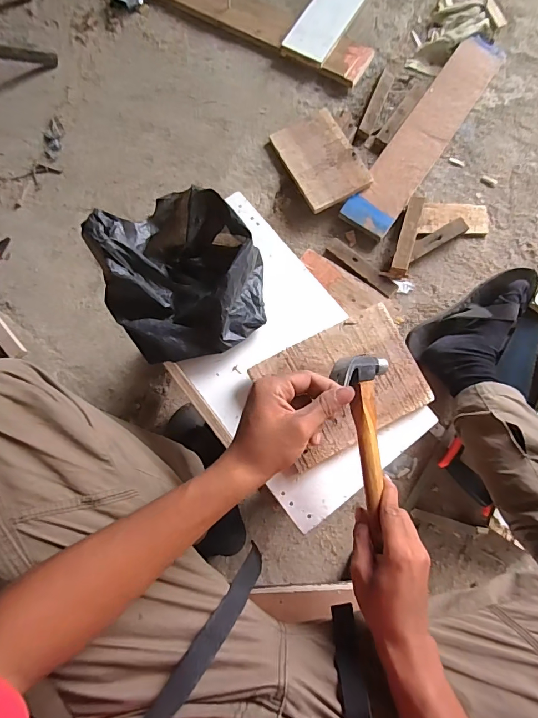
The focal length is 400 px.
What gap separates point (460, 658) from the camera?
39.1 centimetres

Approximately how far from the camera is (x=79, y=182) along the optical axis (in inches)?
34.04

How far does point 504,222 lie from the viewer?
0.85 m

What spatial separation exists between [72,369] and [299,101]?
740mm

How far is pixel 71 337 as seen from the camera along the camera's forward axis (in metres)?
0.79

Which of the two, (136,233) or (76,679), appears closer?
(76,679)

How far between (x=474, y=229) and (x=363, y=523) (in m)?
0.69

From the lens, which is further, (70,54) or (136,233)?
(70,54)

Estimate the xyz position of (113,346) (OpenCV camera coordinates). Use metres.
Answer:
(-0.299, -0.024, 0.777)

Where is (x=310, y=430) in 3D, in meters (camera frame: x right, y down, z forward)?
(0.037, 0.063, 0.350)

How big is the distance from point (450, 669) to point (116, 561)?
1.125 ft

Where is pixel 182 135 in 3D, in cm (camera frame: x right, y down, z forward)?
(-18.7, -48.4, 88.6)

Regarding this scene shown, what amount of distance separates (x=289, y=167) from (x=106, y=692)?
0.88 metres

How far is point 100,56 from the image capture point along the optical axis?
94.0 centimetres

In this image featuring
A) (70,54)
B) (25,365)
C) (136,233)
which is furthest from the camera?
(70,54)

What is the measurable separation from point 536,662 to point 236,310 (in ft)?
1.59

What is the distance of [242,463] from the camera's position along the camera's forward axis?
346 millimetres

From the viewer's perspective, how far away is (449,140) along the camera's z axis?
2.890 ft

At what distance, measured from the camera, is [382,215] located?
835mm

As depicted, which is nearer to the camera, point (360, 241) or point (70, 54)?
point (360, 241)

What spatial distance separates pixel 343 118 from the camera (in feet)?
2.89

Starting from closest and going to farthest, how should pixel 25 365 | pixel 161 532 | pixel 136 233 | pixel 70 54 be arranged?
pixel 161 532 → pixel 25 365 → pixel 136 233 → pixel 70 54

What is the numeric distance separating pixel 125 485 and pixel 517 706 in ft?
1.44
